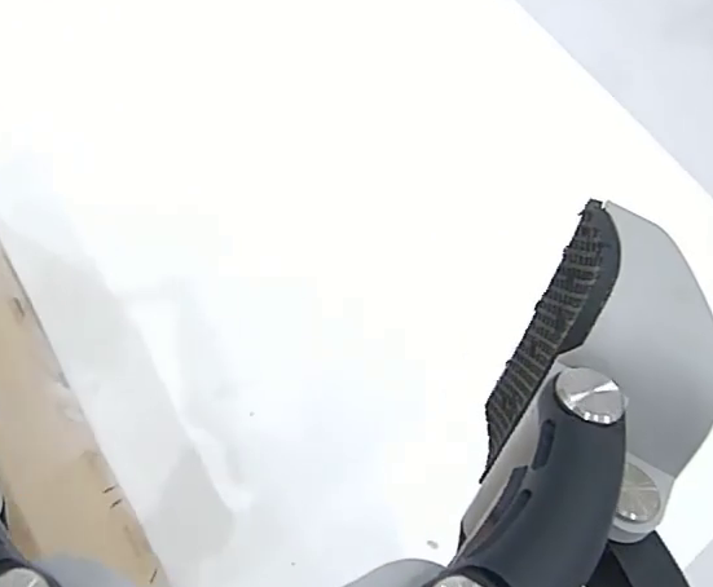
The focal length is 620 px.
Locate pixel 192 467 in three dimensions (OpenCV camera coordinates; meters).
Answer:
(-0.082, 0.084, 0.308)

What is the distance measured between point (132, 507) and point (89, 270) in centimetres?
11.9

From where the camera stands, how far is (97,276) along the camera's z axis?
0.318 meters

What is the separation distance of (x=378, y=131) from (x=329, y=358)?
0.136m

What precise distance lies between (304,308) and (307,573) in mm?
124

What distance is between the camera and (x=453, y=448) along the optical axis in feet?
1.085

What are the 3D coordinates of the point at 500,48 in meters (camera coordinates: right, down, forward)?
(0.091, -0.156, 0.391)

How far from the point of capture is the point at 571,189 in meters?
0.375

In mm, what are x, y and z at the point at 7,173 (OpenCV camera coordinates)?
(-198, -65, 321)

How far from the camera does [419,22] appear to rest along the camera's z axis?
0.387m

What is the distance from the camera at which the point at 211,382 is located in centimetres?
31.7

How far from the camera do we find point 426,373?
0.336 meters

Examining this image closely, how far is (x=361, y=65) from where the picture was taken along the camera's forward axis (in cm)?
37.2

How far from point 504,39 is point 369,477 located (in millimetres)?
278

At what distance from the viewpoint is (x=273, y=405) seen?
32.0 cm

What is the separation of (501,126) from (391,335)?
147mm

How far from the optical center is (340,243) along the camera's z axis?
0.344 metres

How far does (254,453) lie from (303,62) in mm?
226
